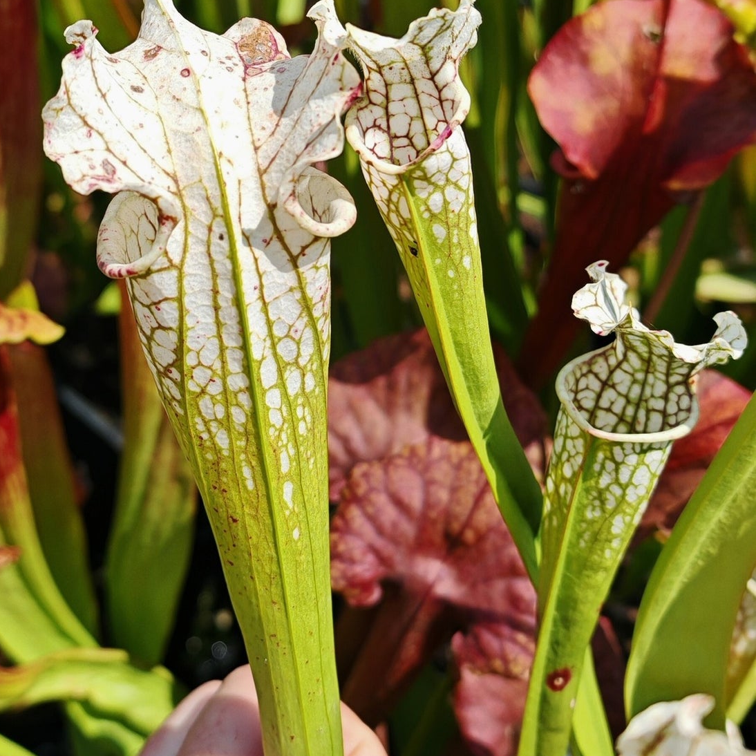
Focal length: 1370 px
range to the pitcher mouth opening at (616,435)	272 millimeters
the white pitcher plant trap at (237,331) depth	258 millimeters
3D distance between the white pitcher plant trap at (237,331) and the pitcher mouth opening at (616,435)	80 millimeters
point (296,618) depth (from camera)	276 millimeters
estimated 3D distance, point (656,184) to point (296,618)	167 millimeters
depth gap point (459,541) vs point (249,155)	110 millimeters
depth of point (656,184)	371 millimeters
